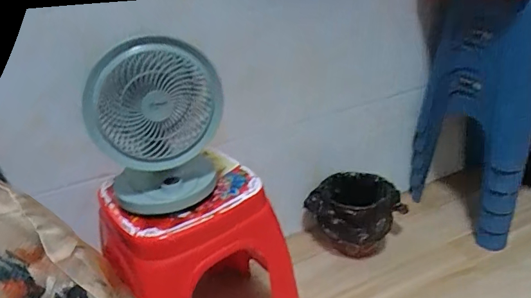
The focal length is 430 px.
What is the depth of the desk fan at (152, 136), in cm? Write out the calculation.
Edges: (152, 36), (152, 215)
Actual size ~ 31.8 cm
Size in the image = 215 - 36 = 179 px
Distance from the camera = focal length * actual size / size in the image = 430 * 31.8 / 179 = 76.4 cm
